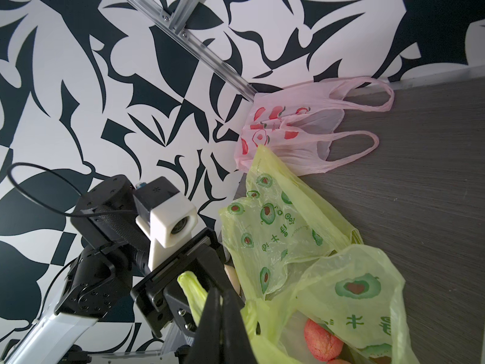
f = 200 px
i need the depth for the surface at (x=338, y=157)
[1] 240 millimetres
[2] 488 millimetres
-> 2
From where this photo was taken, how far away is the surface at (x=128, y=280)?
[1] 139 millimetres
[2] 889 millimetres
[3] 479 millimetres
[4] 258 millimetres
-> 4
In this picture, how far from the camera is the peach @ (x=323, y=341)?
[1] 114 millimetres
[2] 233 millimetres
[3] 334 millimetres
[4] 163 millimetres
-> 3
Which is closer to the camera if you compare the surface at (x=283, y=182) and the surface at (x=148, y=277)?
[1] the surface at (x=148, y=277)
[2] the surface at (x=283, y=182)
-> 1
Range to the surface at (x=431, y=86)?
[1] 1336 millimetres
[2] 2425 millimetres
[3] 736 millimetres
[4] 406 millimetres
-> 4
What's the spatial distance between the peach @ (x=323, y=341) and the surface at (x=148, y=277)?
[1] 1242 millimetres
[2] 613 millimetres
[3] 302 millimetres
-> 3
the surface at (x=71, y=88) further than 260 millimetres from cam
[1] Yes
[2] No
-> 1
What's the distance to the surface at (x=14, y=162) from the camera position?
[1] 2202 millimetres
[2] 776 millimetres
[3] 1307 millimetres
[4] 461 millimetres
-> 4
